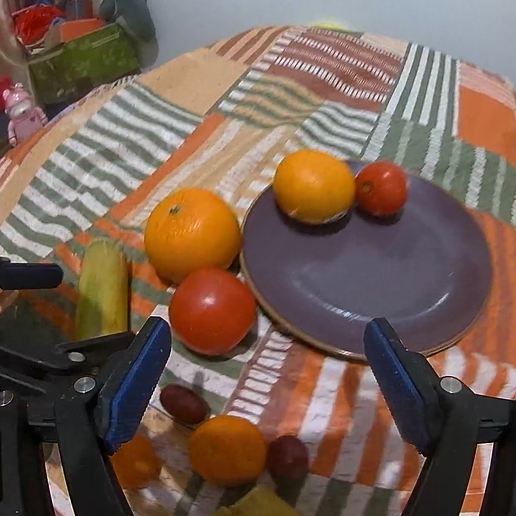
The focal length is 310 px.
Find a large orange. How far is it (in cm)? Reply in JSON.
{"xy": [193, 231], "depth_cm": 18.1}
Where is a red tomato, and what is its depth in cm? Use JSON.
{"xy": [212, 310], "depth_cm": 15.3}
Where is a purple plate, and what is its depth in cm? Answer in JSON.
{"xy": [419, 269], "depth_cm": 20.5}
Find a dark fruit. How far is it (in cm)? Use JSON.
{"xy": [287, 455], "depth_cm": 11.8}
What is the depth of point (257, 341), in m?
0.180
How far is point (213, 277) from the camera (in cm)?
16.5
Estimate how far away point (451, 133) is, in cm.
33.0
